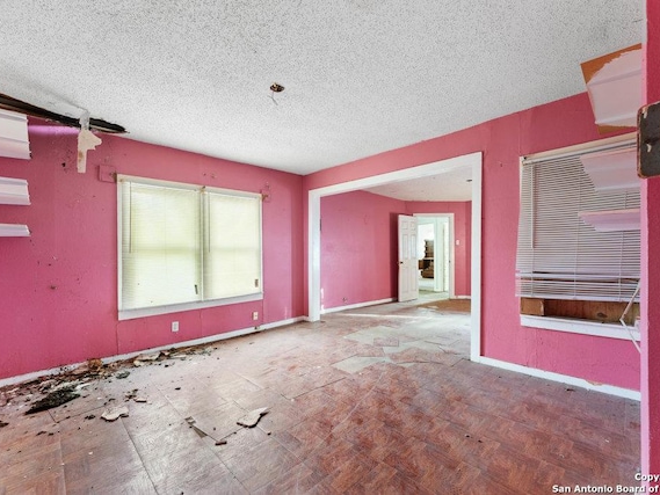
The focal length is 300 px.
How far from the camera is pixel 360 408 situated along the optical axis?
2334mm

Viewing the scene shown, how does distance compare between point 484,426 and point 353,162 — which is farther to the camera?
point 353,162

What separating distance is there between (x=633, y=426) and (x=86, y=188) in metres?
5.23

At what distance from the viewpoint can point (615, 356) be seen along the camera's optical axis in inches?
94.9

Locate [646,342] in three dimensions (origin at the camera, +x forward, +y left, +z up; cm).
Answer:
(70, -78, -23)

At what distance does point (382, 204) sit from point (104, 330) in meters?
5.64

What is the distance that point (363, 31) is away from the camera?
1.83 metres

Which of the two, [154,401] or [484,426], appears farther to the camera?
[154,401]

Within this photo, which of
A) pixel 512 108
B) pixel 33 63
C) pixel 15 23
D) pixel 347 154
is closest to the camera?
pixel 15 23

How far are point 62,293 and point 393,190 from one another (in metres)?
5.62

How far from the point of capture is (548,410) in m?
2.22

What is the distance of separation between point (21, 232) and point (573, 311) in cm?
476

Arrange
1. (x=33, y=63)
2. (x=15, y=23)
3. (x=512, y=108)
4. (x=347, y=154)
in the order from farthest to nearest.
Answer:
(x=347, y=154) > (x=512, y=108) > (x=33, y=63) > (x=15, y=23)

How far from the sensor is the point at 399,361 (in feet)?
10.9

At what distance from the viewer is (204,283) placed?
417 centimetres

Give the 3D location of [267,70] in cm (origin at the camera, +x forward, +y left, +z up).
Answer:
(224, 45, 131)

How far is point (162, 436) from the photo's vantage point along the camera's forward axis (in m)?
2.07

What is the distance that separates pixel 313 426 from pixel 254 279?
9.47ft

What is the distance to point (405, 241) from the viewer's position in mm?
7394

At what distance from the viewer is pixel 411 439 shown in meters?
1.92

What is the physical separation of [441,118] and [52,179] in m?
3.98

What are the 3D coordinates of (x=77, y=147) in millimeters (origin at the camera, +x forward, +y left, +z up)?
(3267, 2635, 1045)

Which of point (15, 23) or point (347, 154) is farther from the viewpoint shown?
point (347, 154)
